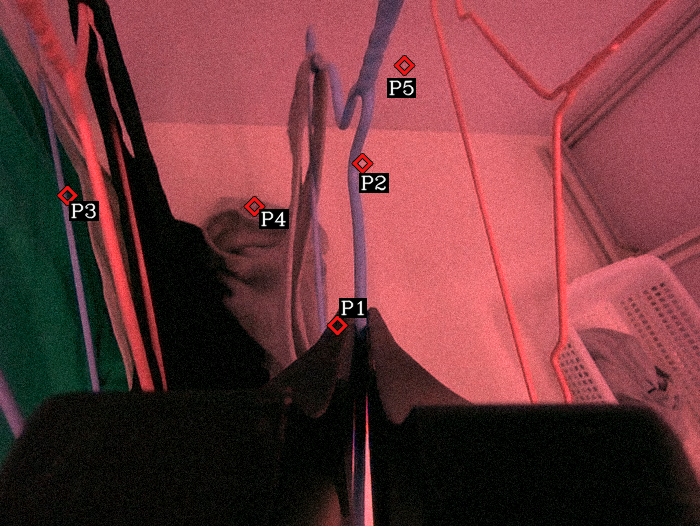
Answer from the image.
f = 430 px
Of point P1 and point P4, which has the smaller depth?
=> Point P1
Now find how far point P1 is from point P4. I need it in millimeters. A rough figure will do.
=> 479 mm
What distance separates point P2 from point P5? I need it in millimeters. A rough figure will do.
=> 167 mm
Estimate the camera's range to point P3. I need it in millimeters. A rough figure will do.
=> 308 mm
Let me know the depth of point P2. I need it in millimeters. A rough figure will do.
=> 726 mm
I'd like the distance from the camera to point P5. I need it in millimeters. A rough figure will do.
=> 656 mm
